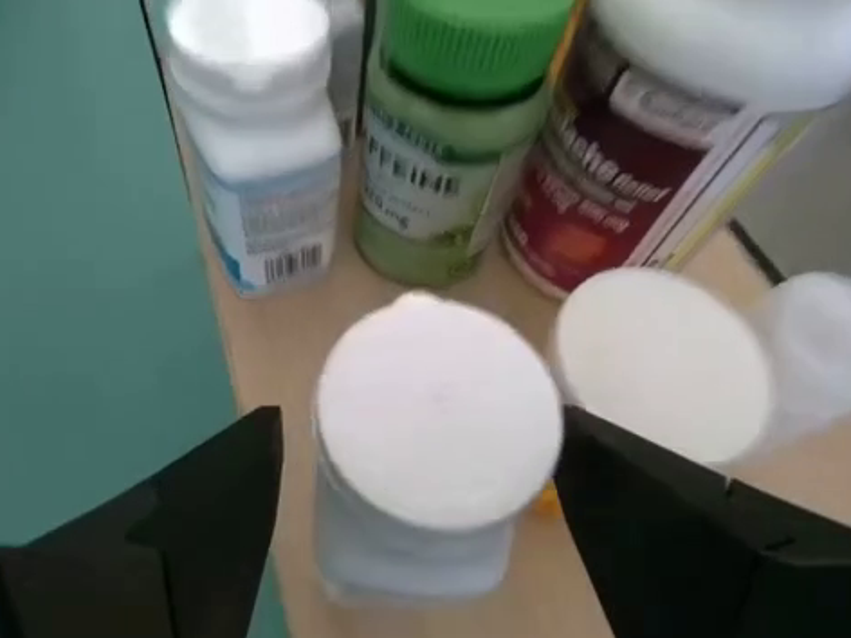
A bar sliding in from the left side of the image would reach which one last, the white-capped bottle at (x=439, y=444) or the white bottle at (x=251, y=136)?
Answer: the white-capped bottle
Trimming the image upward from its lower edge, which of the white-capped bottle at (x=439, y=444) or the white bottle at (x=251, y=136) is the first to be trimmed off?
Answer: the white-capped bottle
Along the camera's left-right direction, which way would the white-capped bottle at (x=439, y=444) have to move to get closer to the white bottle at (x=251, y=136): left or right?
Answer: left
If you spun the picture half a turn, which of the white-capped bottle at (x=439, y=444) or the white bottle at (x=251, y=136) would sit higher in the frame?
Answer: the white-capped bottle
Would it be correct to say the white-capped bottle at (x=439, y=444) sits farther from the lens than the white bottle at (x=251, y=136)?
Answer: no
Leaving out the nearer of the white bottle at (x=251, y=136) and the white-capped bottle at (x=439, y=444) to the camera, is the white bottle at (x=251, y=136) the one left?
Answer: yes
